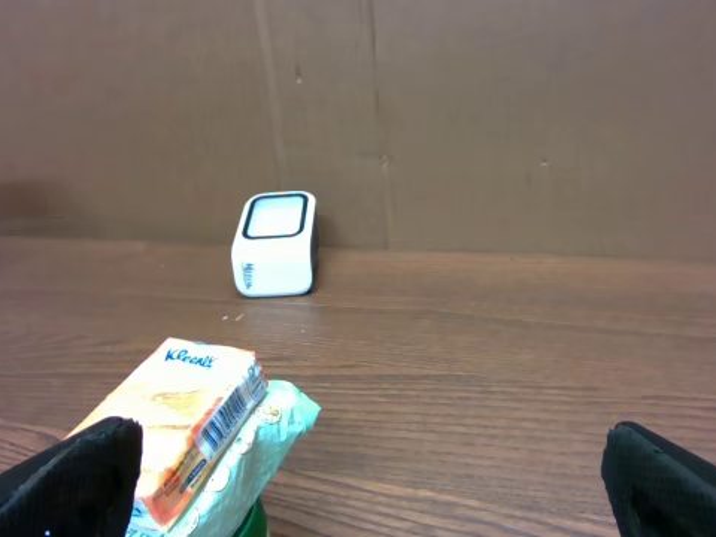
[INFO] the point at (257,433) compared to the point at (479,328), nearer: The point at (257,433)
[INFO] the point at (412,46) range from camera: 543 millimetres
[INFO] the point at (440,203) camera depth: 612 millimetres
